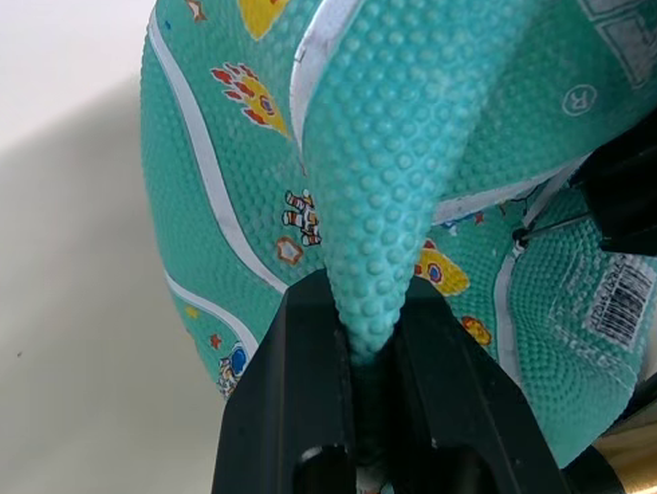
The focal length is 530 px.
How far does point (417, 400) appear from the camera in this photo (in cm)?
6.3

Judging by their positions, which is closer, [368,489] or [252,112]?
[368,489]

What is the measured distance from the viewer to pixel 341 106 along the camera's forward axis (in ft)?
0.23

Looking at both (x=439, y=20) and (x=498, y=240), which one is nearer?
(x=439, y=20)

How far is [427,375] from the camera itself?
0.212 ft

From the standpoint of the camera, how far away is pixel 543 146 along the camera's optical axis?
112 mm

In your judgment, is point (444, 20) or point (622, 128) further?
point (622, 128)

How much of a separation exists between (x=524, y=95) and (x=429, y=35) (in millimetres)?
44

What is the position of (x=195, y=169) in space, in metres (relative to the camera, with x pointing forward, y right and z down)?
(0.126, -0.032, -0.019)

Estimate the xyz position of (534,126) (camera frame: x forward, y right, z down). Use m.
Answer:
(0.110, 0.042, -0.025)

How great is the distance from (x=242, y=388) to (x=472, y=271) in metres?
0.09

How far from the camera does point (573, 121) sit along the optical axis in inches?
4.42

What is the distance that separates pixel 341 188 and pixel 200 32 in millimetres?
63

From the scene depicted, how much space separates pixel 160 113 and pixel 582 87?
9.4cm

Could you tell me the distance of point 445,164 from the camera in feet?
0.24

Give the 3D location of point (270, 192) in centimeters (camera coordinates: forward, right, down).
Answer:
(11.8, -1.3, -1.2)

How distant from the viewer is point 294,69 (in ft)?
0.24

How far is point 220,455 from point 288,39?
0.188 ft

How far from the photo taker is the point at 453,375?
65 mm

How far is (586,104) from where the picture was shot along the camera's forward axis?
0.11 m

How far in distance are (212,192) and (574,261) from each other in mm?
102
